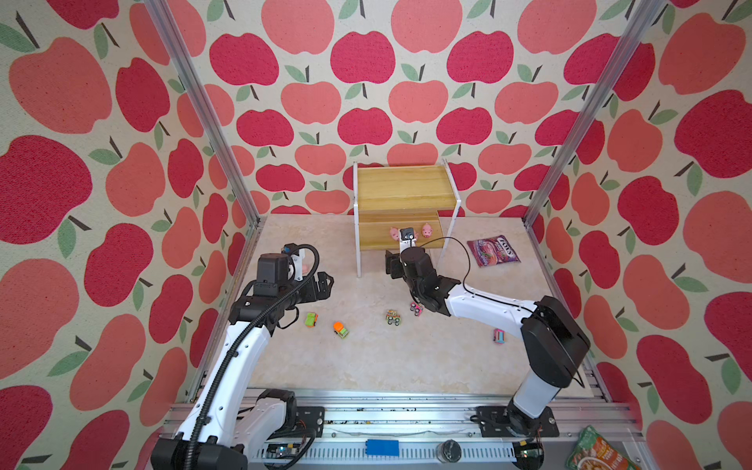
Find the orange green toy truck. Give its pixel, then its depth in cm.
(338, 328), 89.2 cm
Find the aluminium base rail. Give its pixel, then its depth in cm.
(379, 423), 76.8 cm
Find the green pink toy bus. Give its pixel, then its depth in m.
(392, 317), 0.918 m
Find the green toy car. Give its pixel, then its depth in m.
(311, 321), 0.918 m
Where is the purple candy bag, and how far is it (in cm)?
(497, 249), 108.9 cm
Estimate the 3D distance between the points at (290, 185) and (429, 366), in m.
0.832
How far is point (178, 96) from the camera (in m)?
0.806
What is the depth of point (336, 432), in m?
0.743
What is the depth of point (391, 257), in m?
0.797
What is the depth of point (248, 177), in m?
1.107
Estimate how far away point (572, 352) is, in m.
0.481
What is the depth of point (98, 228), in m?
0.567
